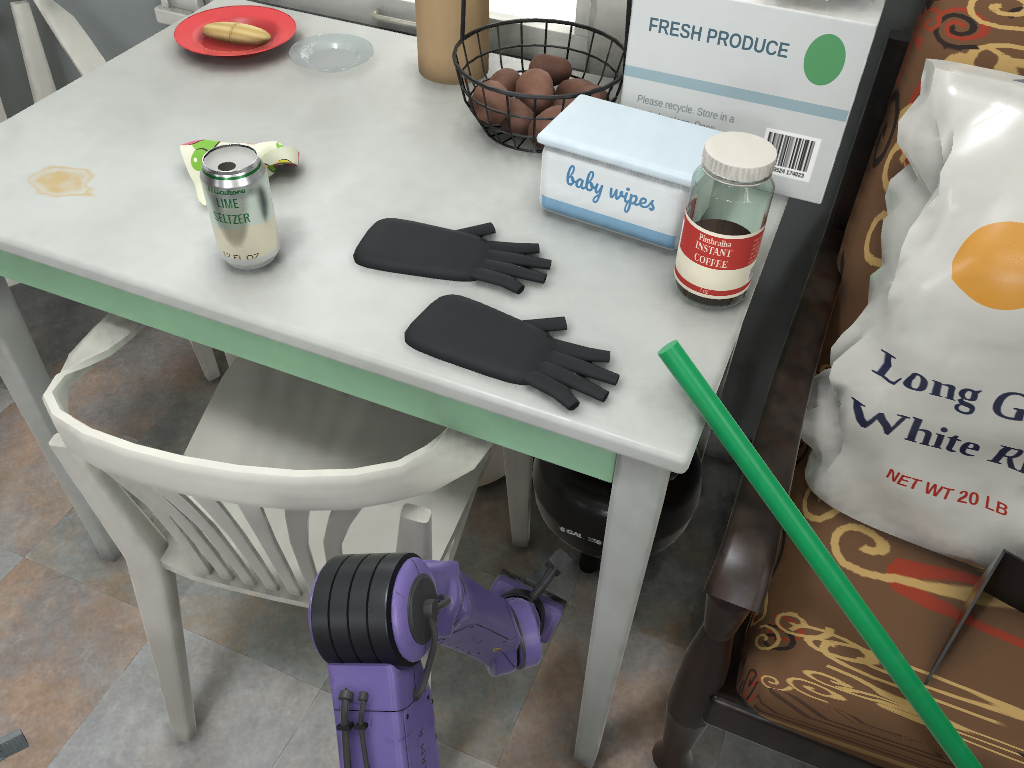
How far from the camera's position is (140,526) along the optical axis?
1079 mm

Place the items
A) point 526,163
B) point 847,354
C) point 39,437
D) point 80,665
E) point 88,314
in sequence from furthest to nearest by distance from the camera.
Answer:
1. point 88,314
2. point 80,665
3. point 39,437
4. point 526,163
5. point 847,354

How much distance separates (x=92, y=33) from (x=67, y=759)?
1321 mm

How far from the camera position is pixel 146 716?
54.47 inches

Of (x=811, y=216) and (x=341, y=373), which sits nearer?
(x=341, y=373)

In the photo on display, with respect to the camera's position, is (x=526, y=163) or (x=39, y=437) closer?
(x=526, y=163)

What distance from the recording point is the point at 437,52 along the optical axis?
125.0 centimetres

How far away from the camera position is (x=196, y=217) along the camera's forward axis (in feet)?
3.373

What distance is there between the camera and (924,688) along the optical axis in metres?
0.862

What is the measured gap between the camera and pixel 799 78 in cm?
99.2

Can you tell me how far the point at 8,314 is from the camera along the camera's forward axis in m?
1.194

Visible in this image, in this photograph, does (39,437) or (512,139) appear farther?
(39,437)

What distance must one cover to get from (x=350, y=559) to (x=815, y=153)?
709 millimetres

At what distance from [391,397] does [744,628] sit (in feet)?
1.908

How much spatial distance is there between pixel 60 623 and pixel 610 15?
1315mm

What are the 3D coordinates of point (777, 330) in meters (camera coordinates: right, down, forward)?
(0.462, -0.093, 1.548)

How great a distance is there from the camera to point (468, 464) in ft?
3.053

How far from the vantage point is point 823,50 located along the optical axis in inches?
37.91

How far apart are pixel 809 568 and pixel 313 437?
27.17 inches

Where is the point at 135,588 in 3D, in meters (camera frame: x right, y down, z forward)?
(-0.490, 0.266, 1.156)

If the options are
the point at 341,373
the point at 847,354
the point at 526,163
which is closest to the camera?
the point at 341,373

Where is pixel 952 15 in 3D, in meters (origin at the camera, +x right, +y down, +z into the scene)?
(0.483, -0.404, 0.975)

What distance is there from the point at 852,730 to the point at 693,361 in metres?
0.480
